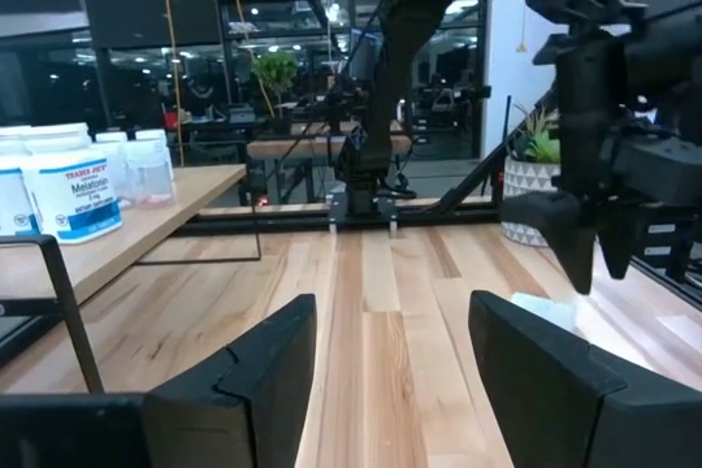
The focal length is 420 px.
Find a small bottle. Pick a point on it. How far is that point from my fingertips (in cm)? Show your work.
Where the fingertips would meet: pixel (391, 312), depth ≈ 11.0 cm
Small bottle: pixel (150, 181), depth ≈ 39.8 cm
Ahead = object depth - fingertip depth = 39.8 - 11.0 = 28.8 cm
Right of the fingertips ≈ -20.2 cm
Down from the fingertips ≈ -7.4 cm
Total distance = √(ahead² + right² + down²) = √(28.8² + (-20.2)² + (-7.4)²) = 35.9 cm
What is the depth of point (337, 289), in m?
0.54
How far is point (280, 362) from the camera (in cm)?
7.3
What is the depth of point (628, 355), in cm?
38.5
